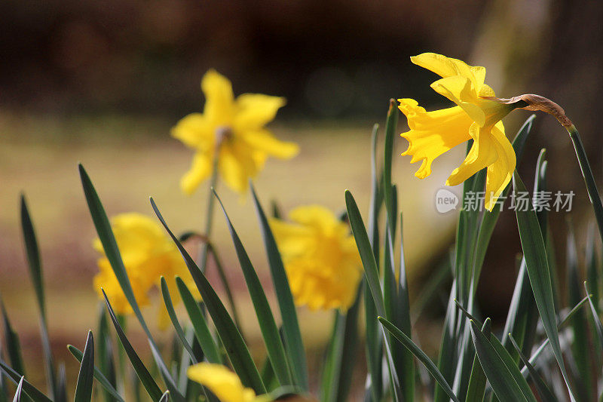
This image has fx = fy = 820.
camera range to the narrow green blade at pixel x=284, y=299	48.0 centimetres
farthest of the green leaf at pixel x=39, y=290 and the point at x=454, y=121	the green leaf at pixel x=39, y=290
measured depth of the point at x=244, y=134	75.6 centimetres
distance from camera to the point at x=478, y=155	41.2 centimetres
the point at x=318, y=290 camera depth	60.3 centimetres
